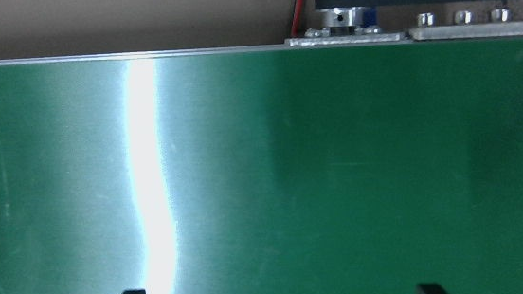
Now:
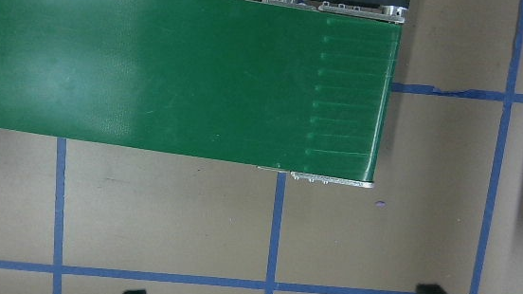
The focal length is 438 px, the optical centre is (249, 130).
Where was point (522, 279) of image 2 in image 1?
out of view
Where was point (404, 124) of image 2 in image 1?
out of view
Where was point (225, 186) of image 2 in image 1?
out of view
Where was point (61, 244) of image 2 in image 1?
out of view
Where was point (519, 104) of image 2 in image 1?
out of view
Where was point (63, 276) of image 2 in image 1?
out of view
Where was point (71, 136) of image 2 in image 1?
out of view
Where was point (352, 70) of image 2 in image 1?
[509, 150]
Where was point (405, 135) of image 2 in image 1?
out of view
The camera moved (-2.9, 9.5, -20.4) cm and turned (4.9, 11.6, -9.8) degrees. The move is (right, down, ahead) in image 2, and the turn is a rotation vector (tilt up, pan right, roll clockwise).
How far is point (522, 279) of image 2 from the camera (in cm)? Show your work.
Same point in image 1: out of view, so can't triangulate
Estimated depth ≈ 50.9 cm
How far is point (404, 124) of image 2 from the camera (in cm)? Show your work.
Same point in image 1: out of view, so can't triangulate
Estimated depth ≈ 48.0 cm
